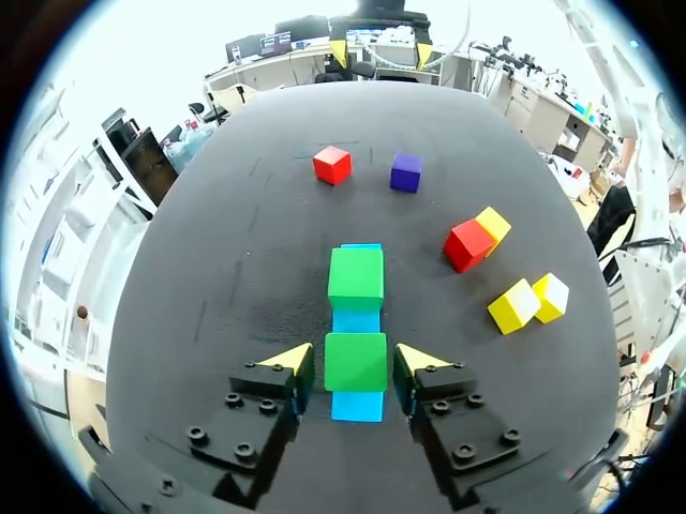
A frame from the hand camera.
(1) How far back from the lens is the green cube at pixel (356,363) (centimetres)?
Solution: 10.6
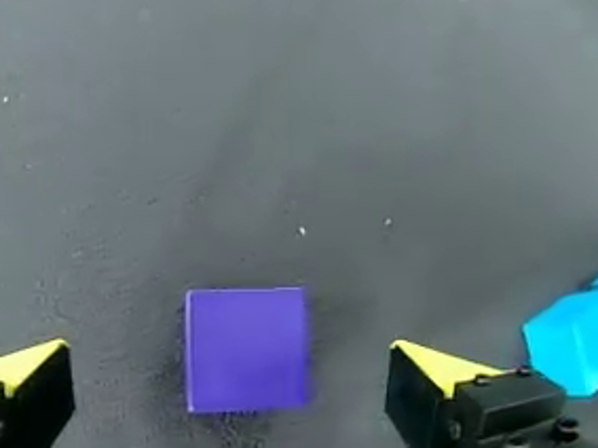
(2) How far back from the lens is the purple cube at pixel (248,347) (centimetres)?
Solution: 10.0
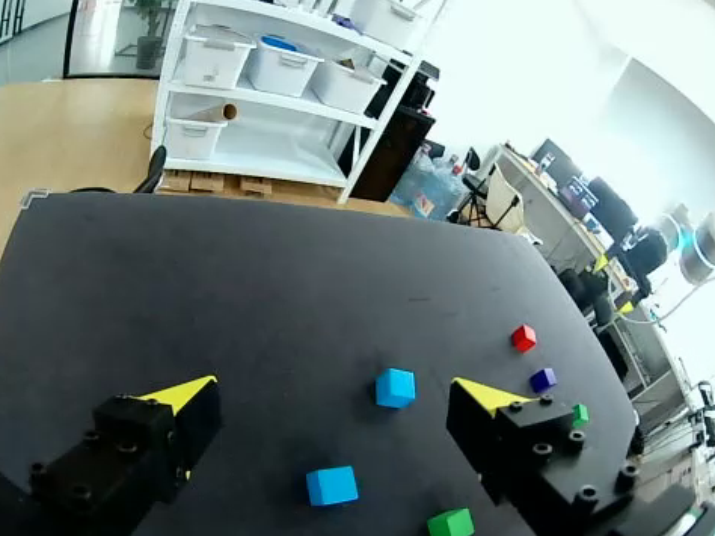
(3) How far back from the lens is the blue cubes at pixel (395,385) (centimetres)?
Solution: 29.9
